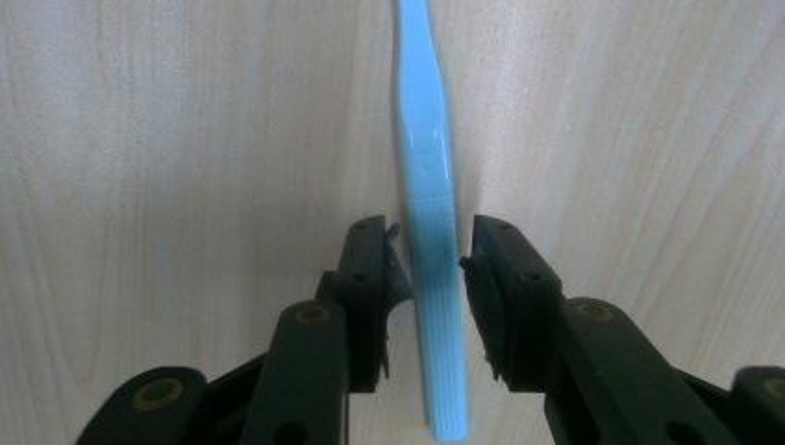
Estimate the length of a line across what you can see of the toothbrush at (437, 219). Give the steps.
True size: about 1.2 cm
Endpoints: (410, 221), (455, 218)
Size in pixels = sqrt((455 - 410)^2 + (221 - 218)^2) = 45 px
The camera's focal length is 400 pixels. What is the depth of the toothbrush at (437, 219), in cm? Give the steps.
Distance from the camera = focal length * true size / size in pixels = 400 * 1.2 / 45 = 10.7 cm
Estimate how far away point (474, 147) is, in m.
0.117
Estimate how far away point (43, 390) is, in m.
0.137
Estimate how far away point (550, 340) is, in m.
0.071
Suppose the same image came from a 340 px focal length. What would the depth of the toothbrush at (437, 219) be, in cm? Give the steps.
Distance from the camera = focal length * true size / size in pixels = 340 * 1.2 / 45 = 9.1 cm
